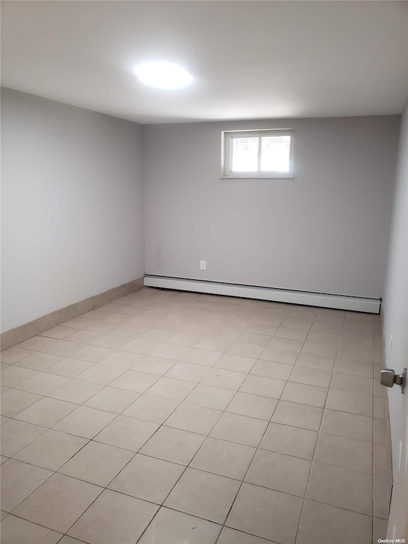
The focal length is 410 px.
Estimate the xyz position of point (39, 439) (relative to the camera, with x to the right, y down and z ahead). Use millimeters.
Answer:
(-919, 931, 2279)

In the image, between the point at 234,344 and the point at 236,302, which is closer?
the point at 234,344

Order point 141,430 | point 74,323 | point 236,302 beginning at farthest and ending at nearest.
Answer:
point 236,302 > point 74,323 > point 141,430

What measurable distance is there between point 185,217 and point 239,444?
344cm

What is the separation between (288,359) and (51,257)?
93.5 inches

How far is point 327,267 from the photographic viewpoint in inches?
185

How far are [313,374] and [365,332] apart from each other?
1.16 meters

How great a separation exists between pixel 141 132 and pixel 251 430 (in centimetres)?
407

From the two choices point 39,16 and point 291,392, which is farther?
point 291,392

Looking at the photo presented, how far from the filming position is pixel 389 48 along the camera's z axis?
2123 millimetres

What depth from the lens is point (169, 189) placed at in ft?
17.2

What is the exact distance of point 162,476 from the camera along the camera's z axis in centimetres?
200

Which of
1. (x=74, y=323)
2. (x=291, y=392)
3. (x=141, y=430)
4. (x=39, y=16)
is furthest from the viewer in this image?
(x=74, y=323)

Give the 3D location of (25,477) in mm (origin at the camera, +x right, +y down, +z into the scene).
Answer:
(-867, 998, 1981)

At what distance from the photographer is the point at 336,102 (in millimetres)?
3580

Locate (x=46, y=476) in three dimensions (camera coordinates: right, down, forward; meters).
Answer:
(-0.77, 1.00, 2.00)

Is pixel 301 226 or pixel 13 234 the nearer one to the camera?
pixel 13 234

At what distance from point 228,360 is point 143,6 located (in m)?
2.50

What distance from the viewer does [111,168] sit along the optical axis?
4707mm

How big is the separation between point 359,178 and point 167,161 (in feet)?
7.57

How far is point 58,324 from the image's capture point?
13.3 ft

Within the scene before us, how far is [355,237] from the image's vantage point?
4.52 m

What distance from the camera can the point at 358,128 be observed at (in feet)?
14.1
